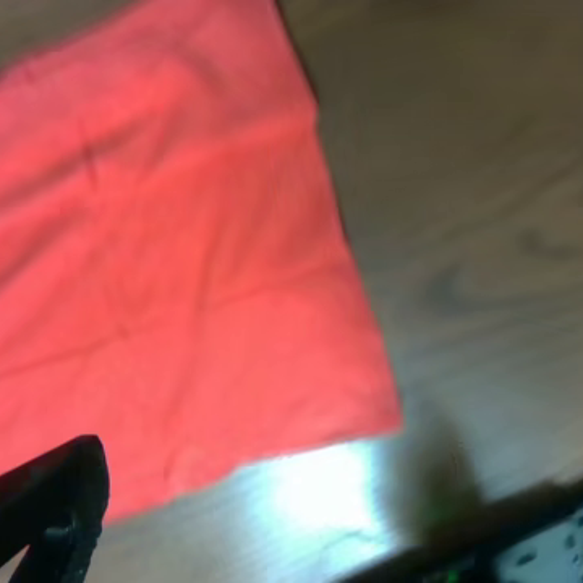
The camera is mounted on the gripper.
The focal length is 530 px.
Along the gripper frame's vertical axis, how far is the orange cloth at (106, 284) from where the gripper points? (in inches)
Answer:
down 2.9
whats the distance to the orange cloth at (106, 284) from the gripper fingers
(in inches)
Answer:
12.4
